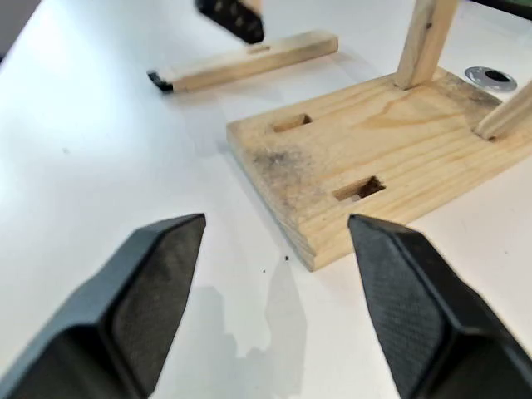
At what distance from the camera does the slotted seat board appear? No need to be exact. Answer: It's about 183 millimetres away.
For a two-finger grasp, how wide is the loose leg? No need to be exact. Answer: I'd say 35 millimetres.
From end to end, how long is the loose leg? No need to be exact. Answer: around 237 millimetres
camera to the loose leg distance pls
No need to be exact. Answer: The depth is 295 millimetres.
